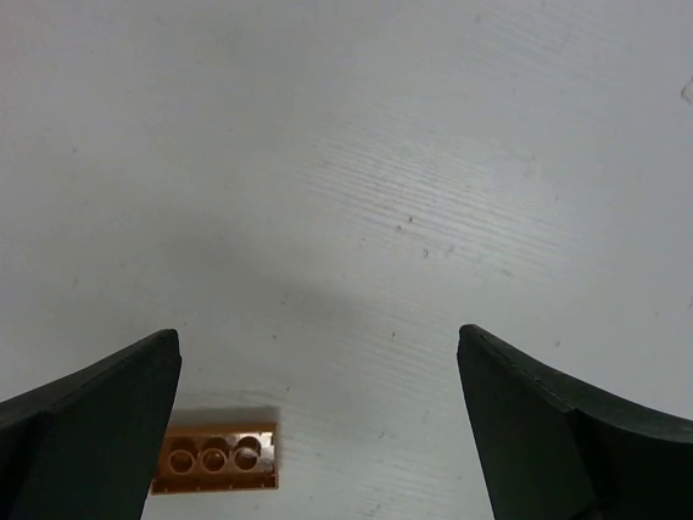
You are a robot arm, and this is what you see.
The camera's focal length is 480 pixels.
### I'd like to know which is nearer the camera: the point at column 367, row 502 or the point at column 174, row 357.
the point at column 174, row 357

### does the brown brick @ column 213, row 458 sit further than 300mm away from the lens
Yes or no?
no

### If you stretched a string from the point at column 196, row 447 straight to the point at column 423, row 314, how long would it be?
135mm

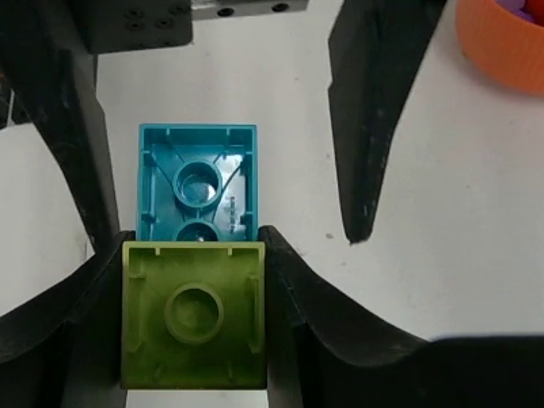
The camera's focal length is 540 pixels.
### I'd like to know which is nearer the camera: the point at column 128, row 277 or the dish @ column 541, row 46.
the point at column 128, row 277

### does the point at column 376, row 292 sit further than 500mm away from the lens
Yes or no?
no

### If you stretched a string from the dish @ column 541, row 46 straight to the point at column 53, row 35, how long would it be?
355mm

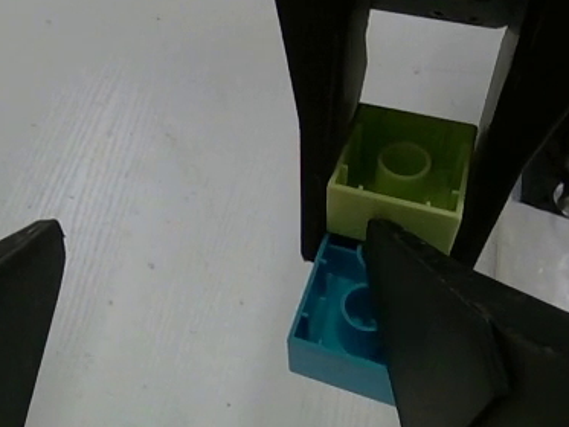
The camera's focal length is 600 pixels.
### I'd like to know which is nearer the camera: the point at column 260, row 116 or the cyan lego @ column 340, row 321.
the cyan lego @ column 340, row 321

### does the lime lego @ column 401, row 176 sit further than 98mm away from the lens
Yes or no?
yes

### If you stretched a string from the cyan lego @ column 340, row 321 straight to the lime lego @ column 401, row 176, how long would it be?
39mm

